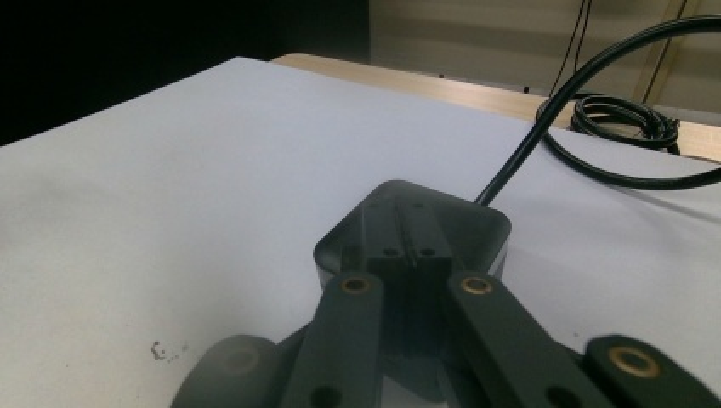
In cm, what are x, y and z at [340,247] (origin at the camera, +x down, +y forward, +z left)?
(1.5, 13.1, 0.7)

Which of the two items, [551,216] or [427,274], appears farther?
[551,216]

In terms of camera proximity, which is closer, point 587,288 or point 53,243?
point 587,288

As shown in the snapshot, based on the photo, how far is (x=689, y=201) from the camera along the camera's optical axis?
0.217 metres

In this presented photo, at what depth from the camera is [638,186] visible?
0.726 feet

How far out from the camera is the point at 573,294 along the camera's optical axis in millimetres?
177

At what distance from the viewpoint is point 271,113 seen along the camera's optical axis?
377 mm

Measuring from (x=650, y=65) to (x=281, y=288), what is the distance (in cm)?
133.1

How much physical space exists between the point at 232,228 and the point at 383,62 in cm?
154.1

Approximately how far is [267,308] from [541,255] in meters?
0.147

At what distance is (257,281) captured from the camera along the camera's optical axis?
0.669 ft

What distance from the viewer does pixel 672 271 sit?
0.596 ft

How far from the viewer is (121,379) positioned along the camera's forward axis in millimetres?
167

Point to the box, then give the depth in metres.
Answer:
[485, 233], 0.136 metres

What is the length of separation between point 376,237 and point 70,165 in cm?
36.3

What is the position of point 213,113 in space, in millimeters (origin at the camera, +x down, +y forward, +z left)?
(-97, 393, 156)

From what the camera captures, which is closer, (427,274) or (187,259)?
(427,274)

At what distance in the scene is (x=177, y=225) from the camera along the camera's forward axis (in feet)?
0.823
